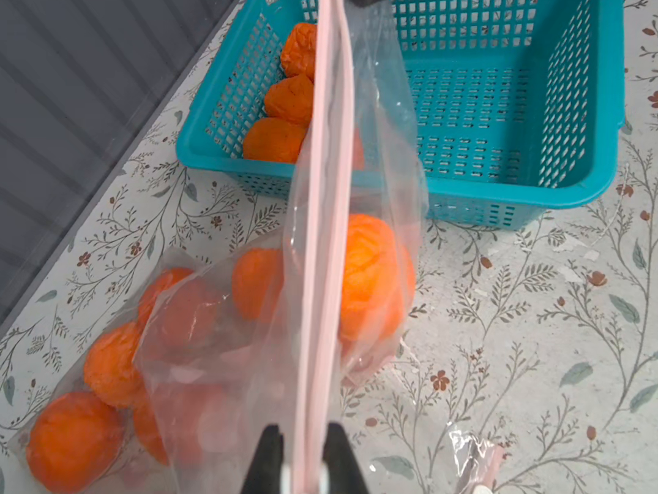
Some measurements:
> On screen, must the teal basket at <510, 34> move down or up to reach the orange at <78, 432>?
down
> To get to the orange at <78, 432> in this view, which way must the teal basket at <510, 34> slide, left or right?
left
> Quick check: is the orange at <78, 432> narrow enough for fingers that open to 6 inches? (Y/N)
Y
